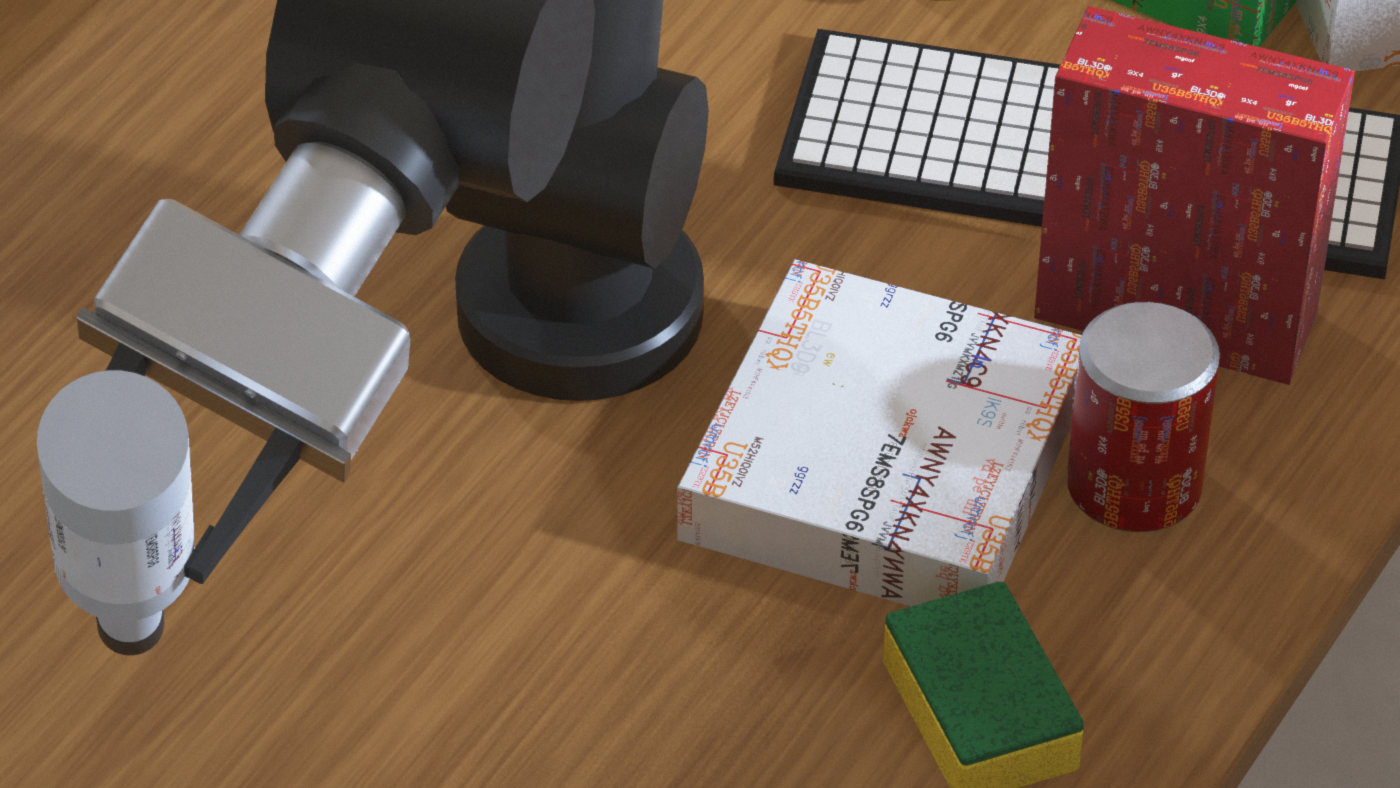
Query: What is the distance between the camera and the can seen at column 1142, row 416?
Result: 2.22 m
Query: How much distance separates the camera from the box seen at column 881, row 439?
Result: 2.27 m
Query: How far is pixel column 612, row 275 from where the picture was taken?
Result: 2.33 m
Query: What distance is there between the can seen at column 1142, row 416 and pixel column 1064, row 154?
Result: 0.17 m
